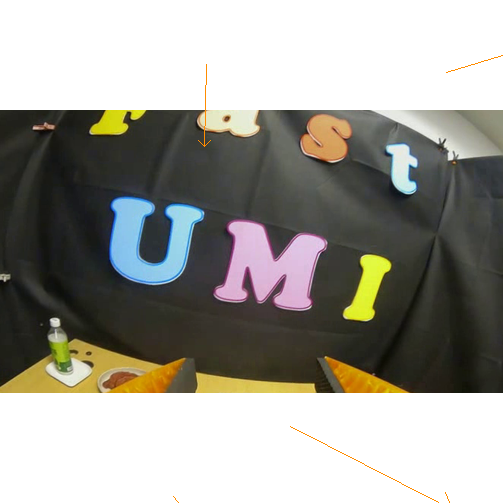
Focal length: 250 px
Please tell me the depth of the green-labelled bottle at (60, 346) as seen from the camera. It's roughly 51.7 cm from the lens.
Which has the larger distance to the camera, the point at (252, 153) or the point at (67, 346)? The point at (252, 153) lies farther out.
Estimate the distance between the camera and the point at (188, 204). 76.4 cm from the camera.
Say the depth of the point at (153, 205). The depth is 75.4 cm.
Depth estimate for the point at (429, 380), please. Looks like 76.8 cm.
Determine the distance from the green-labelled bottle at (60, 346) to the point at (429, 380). About 144.9 cm apart.
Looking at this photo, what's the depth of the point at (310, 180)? Estimated at 79.5 cm.
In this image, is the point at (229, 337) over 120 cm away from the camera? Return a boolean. false
